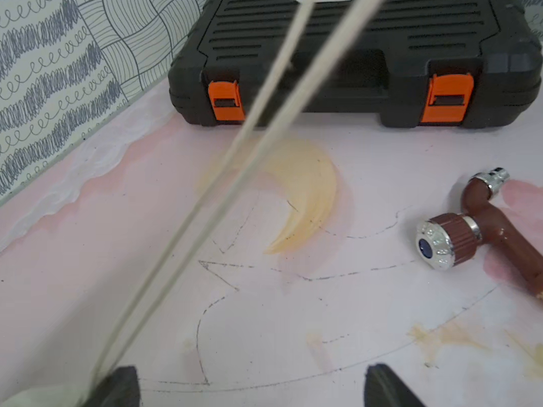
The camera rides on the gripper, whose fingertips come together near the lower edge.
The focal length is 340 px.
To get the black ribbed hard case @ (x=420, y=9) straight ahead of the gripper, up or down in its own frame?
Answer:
Up.
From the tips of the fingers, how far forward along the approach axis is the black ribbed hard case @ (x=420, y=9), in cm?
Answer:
Approximately 34.1 cm.
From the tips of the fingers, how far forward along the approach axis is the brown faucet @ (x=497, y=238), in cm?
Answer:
Approximately 15.8 cm.
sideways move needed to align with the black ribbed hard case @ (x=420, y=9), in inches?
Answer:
7.0 in right.
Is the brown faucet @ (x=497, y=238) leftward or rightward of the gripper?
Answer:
Right.
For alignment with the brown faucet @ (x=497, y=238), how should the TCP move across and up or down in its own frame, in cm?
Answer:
19.1 cm right, 6.2 cm down.
